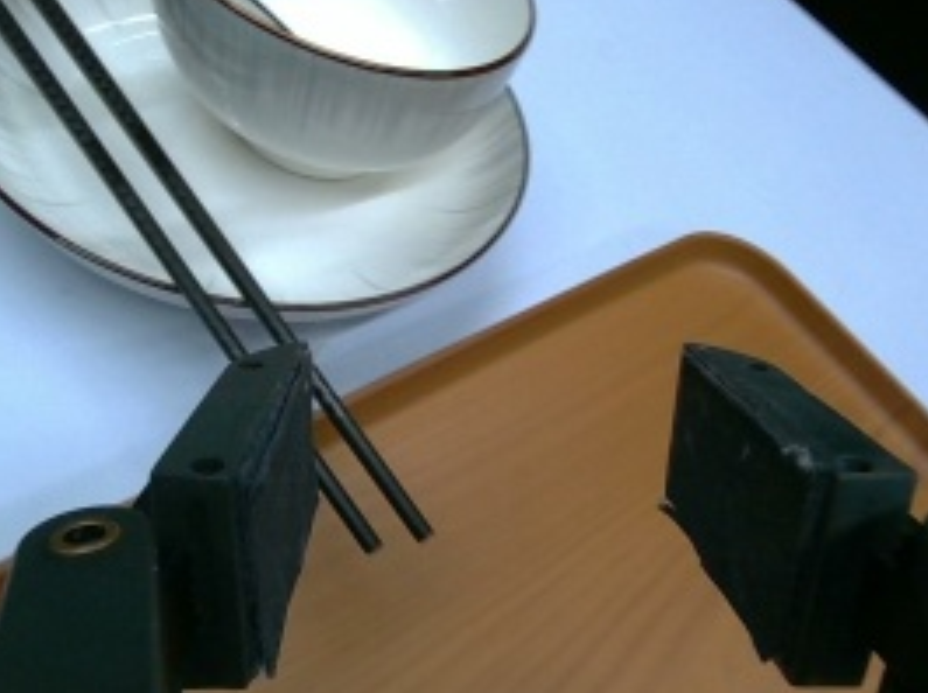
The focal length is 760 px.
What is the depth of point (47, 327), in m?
0.207
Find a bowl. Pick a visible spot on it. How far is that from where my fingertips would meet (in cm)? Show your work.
Where the fingertips would meet: pixel (512, 416), depth: about 11.2 cm
Bowl: pixel (351, 64), depth: about 18.8 cm
Forward = object depth - fingertip depth = 18.8 - 11.2 = 7.6 cm
Right of the fingertips: about -3.3 cm
Down from the fingertips: about -8.6 cm
Straight-line distance = sqrt(forward^2 + right^2 + down^2) = sqrt(7.6^2 + (-3.3)^2 + (-8.6)^2) = 11.9 cm
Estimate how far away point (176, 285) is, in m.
0.190
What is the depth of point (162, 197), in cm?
23.0
